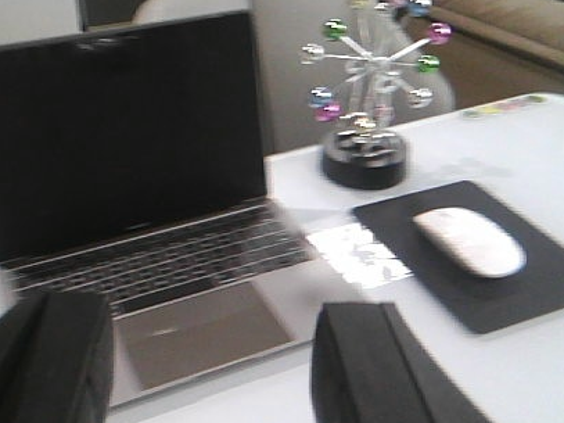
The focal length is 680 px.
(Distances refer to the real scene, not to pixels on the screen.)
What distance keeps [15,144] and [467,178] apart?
507mm

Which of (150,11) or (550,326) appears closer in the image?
(550,326)

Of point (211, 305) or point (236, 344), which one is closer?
point (236, 344)

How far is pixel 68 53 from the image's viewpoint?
0.60m

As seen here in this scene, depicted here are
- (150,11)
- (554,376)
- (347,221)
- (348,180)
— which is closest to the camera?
(554,376)

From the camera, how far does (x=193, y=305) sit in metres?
0.61

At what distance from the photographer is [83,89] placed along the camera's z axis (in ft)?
2.02

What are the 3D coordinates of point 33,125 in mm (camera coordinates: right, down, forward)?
(-228, -79, 608)

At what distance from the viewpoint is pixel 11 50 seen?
573 mm

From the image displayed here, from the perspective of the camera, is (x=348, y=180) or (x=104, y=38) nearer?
(x=104, y=38)

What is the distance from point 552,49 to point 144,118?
110.5 centimetres

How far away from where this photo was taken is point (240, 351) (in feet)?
1.85

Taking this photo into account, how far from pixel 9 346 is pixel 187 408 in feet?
1.50

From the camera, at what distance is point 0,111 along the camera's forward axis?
1.930ft

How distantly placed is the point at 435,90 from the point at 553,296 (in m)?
0.43

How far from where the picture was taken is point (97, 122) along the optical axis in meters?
0.64

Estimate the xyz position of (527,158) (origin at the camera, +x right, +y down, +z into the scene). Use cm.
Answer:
(29.6, -6.5, 85.8)

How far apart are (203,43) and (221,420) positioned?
0.35m

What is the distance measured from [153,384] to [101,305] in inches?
17.55

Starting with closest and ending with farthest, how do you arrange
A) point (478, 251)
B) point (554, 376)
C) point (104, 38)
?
point (554, 376)
point (104, 38)
point (478, 251)

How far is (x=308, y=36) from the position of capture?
39.93 inches

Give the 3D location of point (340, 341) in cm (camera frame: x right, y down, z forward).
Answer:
(0.8, 1.9, 10.1)

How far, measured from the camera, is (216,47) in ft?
2.17
